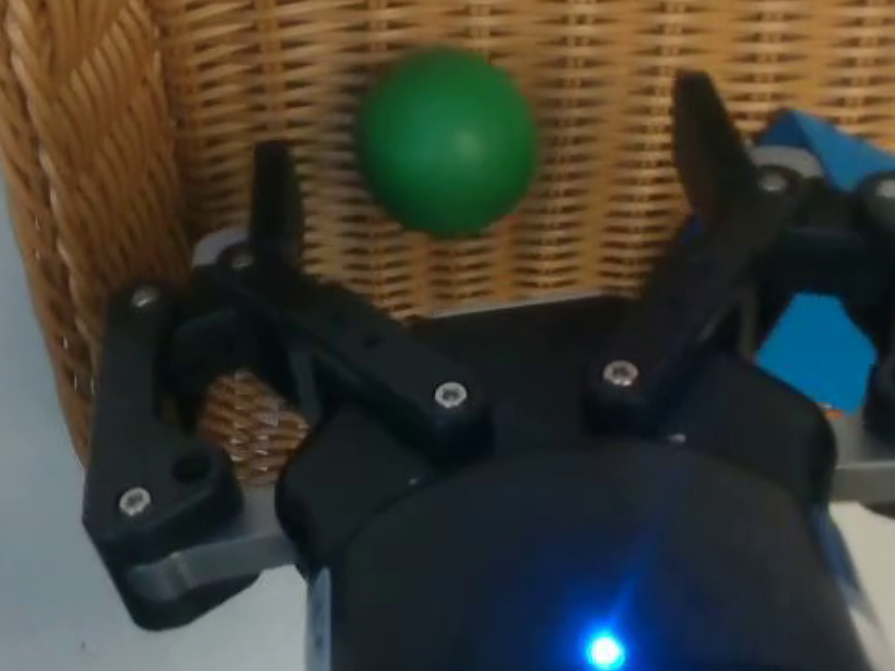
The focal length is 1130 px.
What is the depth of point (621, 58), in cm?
28.7
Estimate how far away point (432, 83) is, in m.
0.267
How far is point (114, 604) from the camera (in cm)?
42.3
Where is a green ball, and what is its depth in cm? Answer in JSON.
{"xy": [447, 133], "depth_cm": 26.4}
